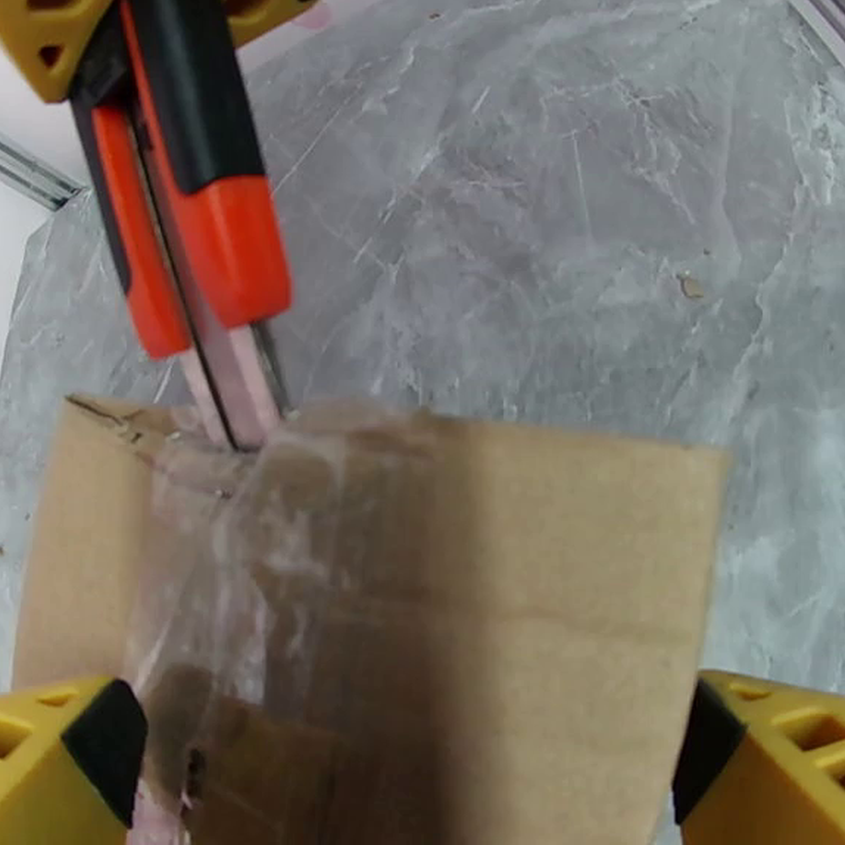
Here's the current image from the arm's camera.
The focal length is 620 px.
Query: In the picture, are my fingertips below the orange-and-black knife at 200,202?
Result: Yes.
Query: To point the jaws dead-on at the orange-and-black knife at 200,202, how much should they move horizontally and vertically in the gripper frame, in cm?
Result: The gripper should go 3 centimetres to the left and 7 centimetres up.
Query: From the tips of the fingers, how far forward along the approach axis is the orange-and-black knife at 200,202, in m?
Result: About 0.02 metres along the axis.
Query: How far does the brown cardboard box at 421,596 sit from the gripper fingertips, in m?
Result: I estimate 0.03 metres.
